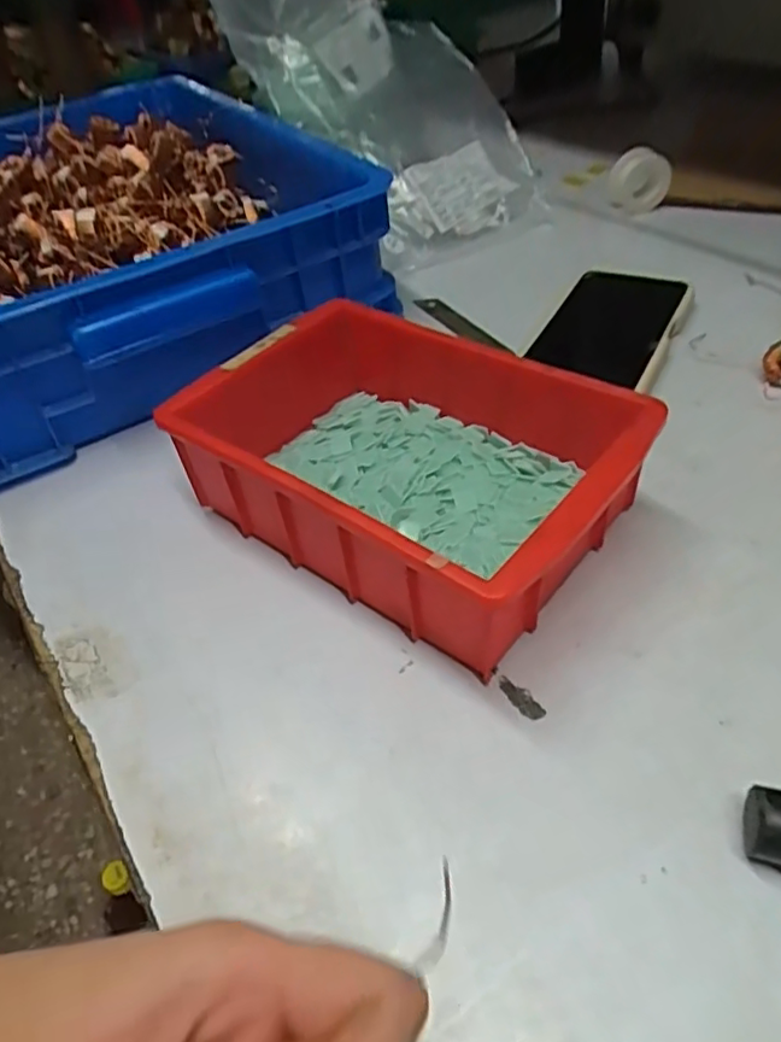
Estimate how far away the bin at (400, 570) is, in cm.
32.9
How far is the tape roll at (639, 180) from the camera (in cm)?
57.4
